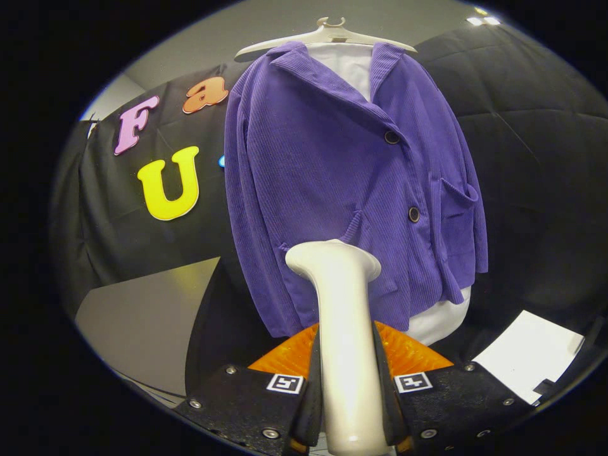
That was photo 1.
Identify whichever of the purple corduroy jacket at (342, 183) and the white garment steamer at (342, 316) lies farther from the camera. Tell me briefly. Probably the purple corduroy jacket.
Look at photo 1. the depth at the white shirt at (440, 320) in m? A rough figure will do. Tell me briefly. 0.28 m.
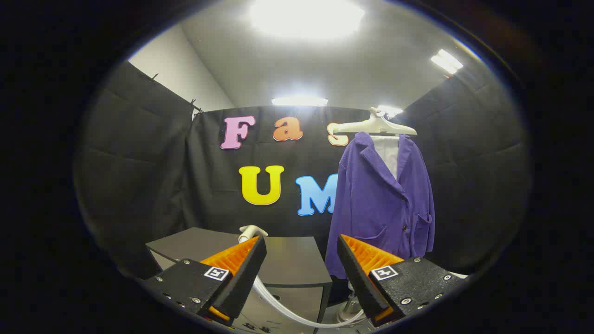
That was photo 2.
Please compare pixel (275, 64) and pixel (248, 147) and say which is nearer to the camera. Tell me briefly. Pixel (248, 147) sits closer.
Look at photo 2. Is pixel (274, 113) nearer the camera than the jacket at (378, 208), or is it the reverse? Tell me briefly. The jacket at (378, 208) is closest.
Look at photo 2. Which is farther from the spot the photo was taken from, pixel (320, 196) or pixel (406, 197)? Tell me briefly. pixel (320, 196)
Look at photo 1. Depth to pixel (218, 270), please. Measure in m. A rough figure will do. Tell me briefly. 0.32 m from the camera.
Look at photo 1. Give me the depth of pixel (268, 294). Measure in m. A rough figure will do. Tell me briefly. Around 0.32 m.
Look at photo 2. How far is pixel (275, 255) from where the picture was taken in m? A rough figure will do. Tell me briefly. That's 0.35 m.
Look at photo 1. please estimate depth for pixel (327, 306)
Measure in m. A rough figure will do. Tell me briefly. About 0.13 m.
